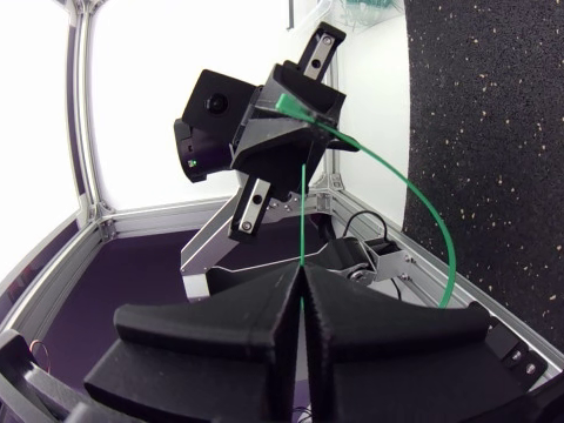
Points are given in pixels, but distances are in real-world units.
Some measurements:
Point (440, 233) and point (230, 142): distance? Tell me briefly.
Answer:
Roughly 14.2 inches.
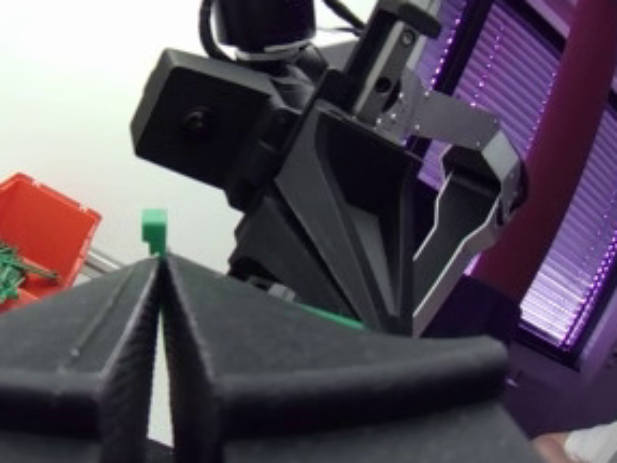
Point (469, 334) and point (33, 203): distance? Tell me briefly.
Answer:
Roughly 39.7 inches.
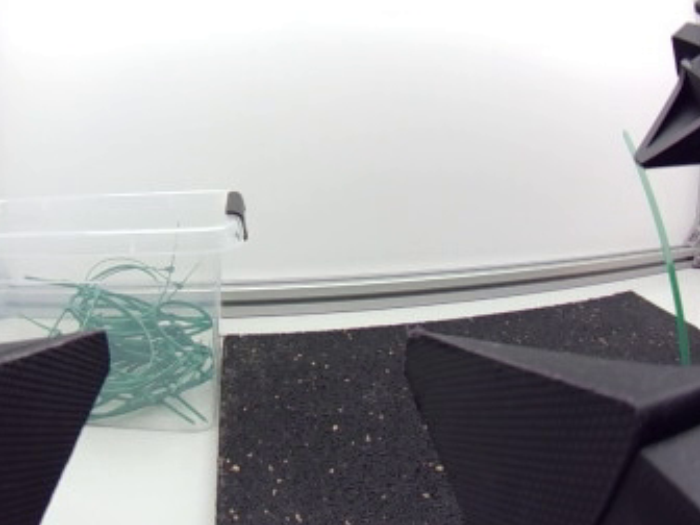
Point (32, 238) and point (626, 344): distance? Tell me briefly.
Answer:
Roughly 23.6 inches.
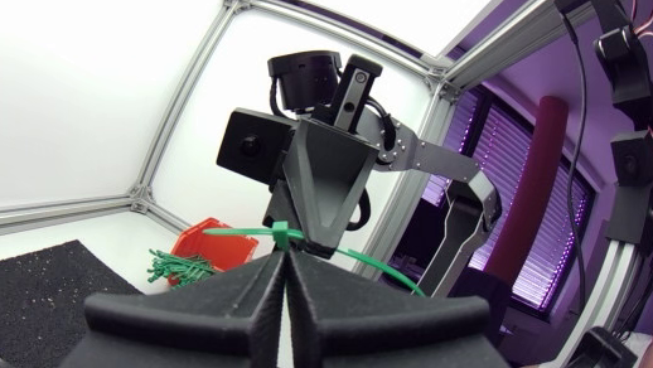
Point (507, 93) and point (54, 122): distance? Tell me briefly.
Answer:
Roughly 122.2 inches.
